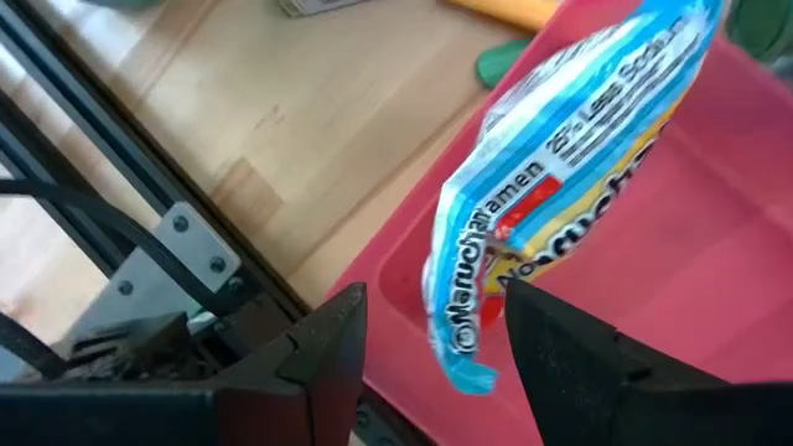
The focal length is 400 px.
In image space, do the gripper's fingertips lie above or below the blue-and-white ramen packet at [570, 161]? Below
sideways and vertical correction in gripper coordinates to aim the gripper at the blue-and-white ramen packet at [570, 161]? Right: 3.8 centimeters; up: 3.4 centimeters
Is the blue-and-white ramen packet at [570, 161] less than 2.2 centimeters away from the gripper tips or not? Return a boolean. False
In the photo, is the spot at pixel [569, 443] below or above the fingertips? Below
